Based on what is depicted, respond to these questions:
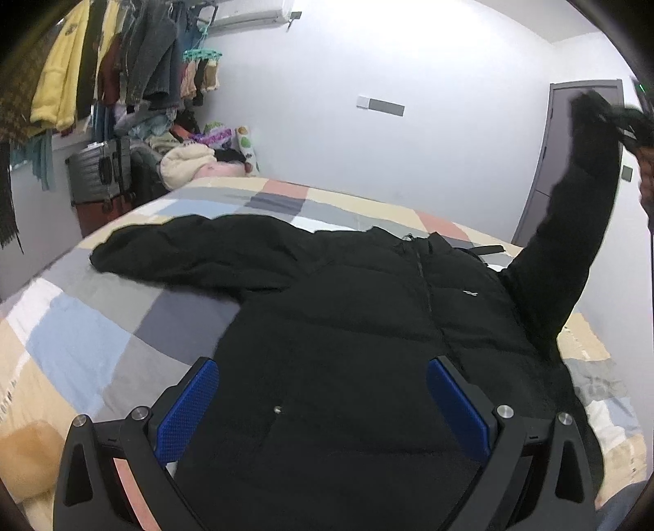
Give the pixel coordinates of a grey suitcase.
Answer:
[99,171]

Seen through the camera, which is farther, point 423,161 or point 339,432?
point 423,161

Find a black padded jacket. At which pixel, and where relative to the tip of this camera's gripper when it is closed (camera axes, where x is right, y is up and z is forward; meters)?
[348,326], offset (0.031, -0.018, 0.194)

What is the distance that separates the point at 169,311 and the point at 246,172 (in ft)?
5.63

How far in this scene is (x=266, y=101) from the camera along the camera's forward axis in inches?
59.92

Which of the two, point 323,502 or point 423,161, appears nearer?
point 323,502

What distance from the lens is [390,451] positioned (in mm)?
184

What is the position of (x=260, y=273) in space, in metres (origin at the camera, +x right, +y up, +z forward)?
(-0.100, 0.020, 0.390)

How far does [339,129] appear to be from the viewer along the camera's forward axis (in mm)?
1599

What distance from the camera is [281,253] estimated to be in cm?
42.1

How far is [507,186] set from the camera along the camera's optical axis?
1.53 metres

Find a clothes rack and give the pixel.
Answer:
(102, 70)

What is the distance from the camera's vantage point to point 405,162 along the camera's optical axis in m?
1.65

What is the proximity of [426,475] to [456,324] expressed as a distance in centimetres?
24.9

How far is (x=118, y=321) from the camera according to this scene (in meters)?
0.30

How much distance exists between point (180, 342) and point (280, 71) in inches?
79.37

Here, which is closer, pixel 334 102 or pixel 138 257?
pixel 138 257

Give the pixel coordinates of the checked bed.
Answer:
[82, 335]

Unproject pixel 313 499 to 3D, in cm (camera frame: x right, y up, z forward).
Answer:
(-0.8, -16.8, 14.5)

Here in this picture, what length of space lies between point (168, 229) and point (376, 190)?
1695 millimetres

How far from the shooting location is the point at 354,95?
143.0 centimetres
